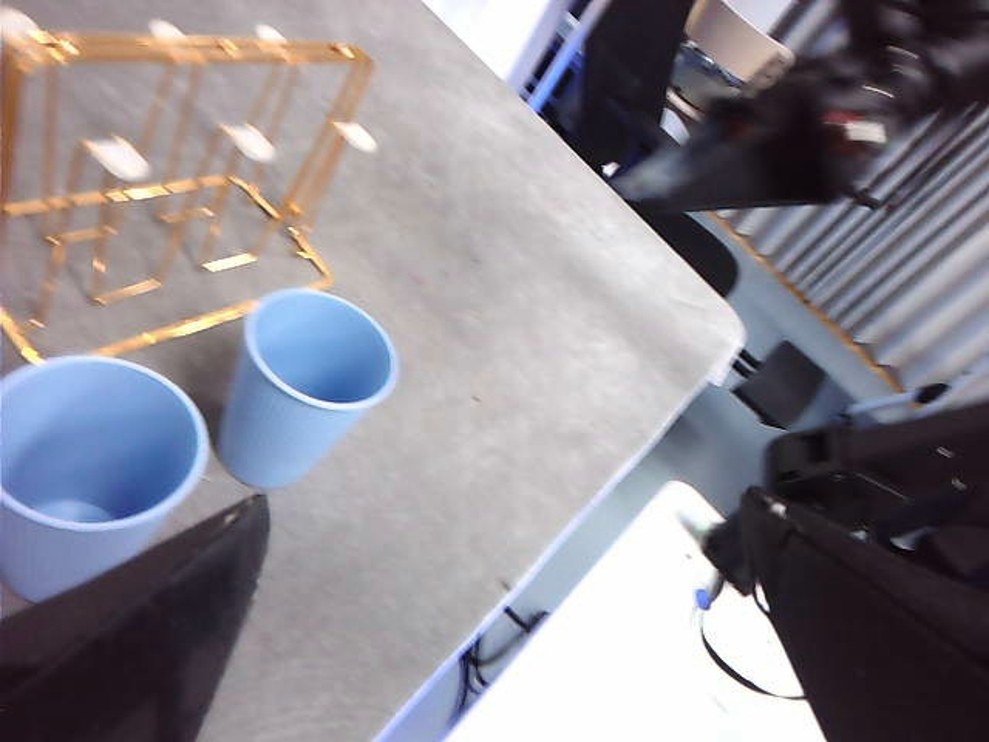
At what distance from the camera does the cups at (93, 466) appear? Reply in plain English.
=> The camera is 35.0 cm from the cups at (93, 466).
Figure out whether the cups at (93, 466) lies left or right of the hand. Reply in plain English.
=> Left, no doubt.
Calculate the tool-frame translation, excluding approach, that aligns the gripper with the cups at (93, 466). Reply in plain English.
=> The in-plane displacement from the gripper axis to the cups at (93, 466) amounts to 20.5 cm left and 9.5 cm down.
